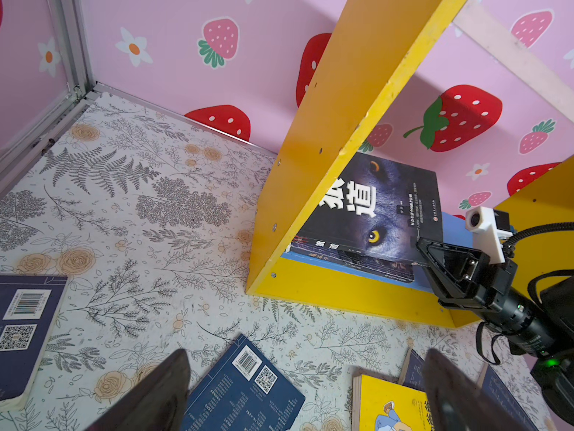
In the picture, would the dark book seen at (378, 208) be moved right or left to get to the navy book seen at (245, 397)?
Left
If the gripper were moved to the right, would it end up farther from the yellow book seen at (390, 407)? Answer yes or no.
No
As seen in the frame, should the dark book seen at (378, 208) be carried up or down to reach the yellow book seen at (390, 407)?
Down
